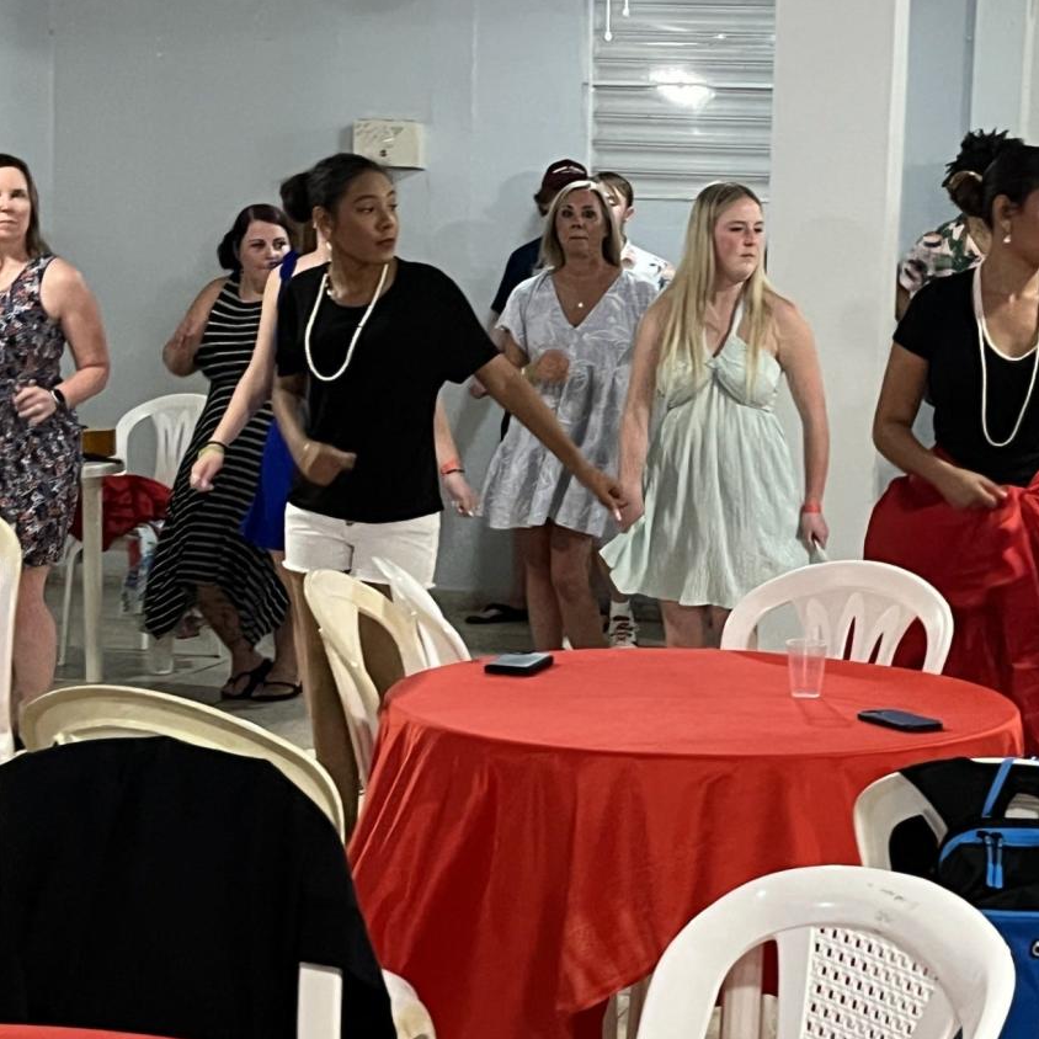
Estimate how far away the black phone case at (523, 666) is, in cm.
362.3
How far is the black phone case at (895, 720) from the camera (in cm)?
322.0
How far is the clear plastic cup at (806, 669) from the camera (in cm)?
345.1
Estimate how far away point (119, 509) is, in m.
7.387
